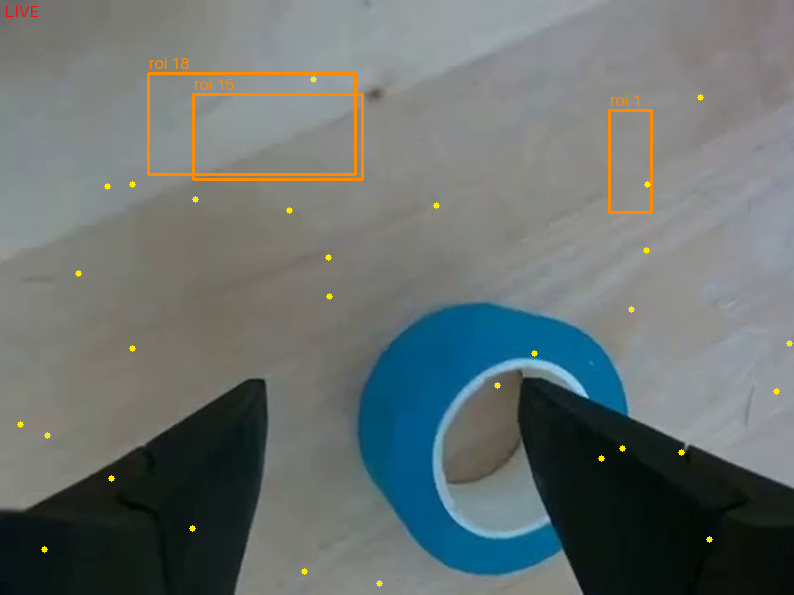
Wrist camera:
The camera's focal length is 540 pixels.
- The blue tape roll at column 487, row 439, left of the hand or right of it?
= right
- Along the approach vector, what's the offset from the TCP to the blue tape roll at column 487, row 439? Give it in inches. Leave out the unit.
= 1.1
